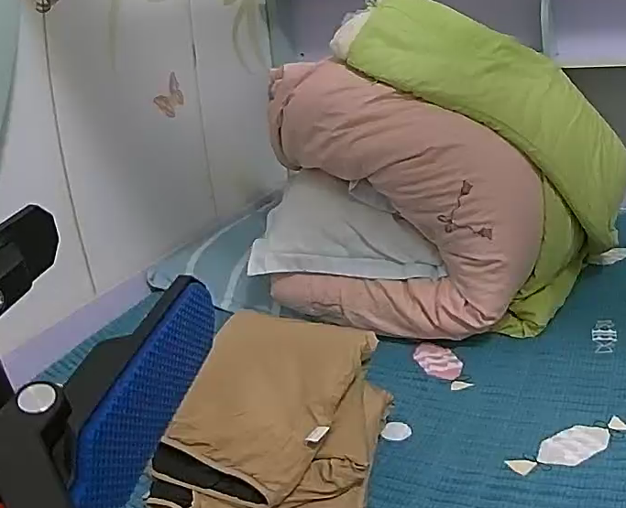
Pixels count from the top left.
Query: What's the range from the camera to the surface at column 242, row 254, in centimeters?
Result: 116.1 cm
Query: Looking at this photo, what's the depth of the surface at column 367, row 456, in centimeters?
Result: 59.8 cm
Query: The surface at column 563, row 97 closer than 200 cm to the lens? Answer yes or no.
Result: Yes
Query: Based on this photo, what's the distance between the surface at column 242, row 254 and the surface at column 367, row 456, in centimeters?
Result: 63.5 cm
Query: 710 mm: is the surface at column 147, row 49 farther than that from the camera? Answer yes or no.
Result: Yes
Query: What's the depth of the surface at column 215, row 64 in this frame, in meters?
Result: 1.291 m
